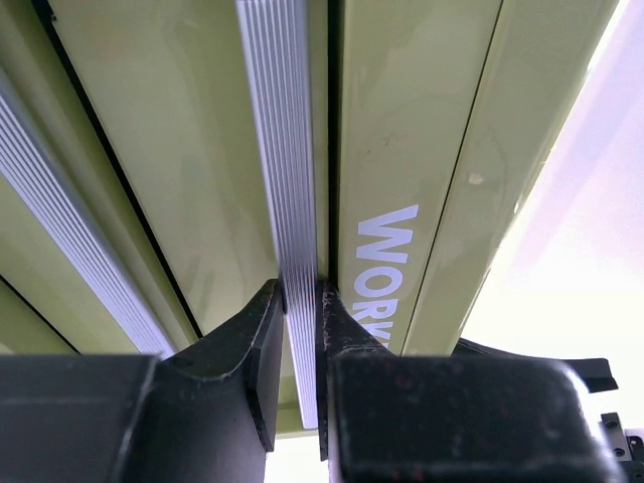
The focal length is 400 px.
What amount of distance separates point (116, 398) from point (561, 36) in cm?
9.9

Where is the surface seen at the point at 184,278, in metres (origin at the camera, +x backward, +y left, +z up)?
(-0.152, 0.050, -0.013)

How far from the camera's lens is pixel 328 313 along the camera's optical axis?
10.6cm

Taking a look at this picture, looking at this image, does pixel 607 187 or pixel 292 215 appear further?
pixel 607 187

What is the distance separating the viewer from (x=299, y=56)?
0.268ft

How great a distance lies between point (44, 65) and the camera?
87 millimetres

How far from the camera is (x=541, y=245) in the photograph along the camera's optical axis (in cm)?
61.1

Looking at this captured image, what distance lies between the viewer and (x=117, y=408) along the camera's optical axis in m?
0.033

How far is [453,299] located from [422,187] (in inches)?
2.47

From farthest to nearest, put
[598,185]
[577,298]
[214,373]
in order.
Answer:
[577,298], [598,185], [214,373]

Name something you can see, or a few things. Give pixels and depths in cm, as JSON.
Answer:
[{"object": "pale handle strip", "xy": [287, 151], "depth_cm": 9.8}]

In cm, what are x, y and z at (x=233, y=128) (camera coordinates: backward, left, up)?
(-10.3, 2.1, 3.0)

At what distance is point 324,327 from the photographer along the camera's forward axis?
0.096 m

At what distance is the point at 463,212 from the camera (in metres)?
0.116

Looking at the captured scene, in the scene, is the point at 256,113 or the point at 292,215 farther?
the point at 292,215

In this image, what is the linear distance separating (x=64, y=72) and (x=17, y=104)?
0.53 inches

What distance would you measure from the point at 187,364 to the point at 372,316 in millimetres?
95

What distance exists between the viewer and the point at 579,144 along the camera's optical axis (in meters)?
0.495
